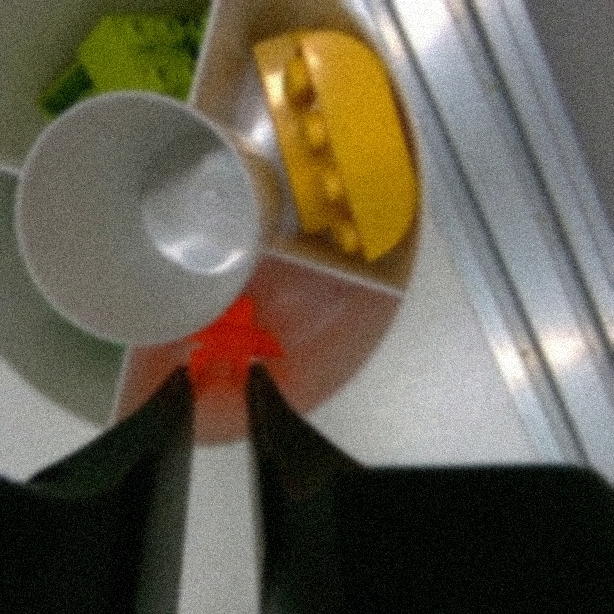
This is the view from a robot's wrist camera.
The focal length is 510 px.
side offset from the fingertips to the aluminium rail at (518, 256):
right: 14 cm
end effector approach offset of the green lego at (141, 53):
9 cm
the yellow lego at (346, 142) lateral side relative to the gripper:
right
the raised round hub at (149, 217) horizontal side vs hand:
left
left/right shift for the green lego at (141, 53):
left: 3 cm
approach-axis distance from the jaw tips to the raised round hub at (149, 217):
9 cm
